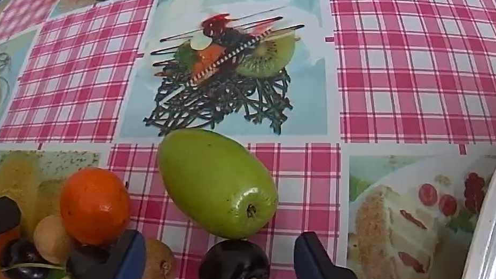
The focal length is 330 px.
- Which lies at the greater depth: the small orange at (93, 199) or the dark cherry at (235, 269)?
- The small orange.
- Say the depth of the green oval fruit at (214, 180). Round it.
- Approx. 12 cm.
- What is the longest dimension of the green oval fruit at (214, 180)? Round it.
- Approx. 6 cm.
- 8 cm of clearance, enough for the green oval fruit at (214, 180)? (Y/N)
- Y.
